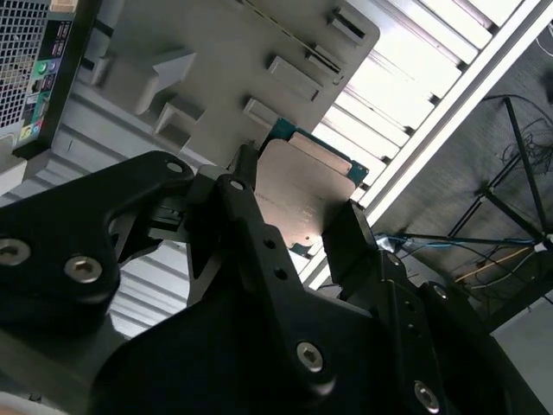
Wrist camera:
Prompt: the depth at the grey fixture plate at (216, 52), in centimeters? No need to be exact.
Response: ~33 cm

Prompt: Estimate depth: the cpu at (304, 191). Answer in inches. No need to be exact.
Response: ~6 in

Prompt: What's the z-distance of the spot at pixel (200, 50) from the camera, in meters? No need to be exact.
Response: ~0.33 m

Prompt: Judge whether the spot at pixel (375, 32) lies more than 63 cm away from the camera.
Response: Nope

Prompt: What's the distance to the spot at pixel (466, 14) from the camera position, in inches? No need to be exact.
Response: ~13 in

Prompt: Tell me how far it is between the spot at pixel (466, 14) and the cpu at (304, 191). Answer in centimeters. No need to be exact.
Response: ~30 cm

